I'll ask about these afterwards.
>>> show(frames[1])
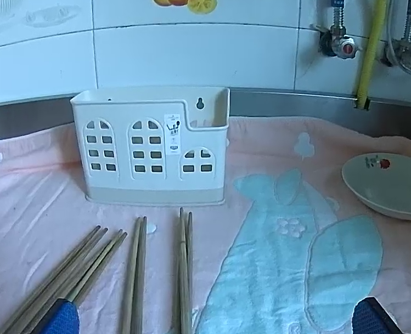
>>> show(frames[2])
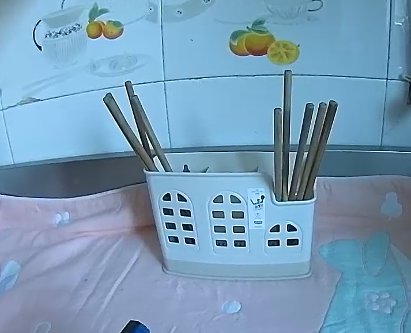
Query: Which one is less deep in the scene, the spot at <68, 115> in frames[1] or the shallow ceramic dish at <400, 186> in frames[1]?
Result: The shallow ceramic dish at <400, 186> in frames[1].
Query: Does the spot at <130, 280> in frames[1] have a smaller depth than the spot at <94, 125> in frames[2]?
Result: Yes.
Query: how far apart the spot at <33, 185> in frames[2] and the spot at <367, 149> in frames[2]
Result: 58.0 cm.
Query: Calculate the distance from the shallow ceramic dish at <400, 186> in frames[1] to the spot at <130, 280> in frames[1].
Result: 41.8 cm.
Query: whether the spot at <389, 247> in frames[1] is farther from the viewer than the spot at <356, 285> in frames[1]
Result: Yes.
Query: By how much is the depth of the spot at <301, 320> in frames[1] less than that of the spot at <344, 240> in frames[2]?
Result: 20.1 cm.
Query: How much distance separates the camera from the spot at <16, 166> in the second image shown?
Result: 61.2 cm.
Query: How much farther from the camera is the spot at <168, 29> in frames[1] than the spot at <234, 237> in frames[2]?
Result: 10.4 cm.
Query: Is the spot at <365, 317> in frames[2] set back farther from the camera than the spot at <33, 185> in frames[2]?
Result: No.
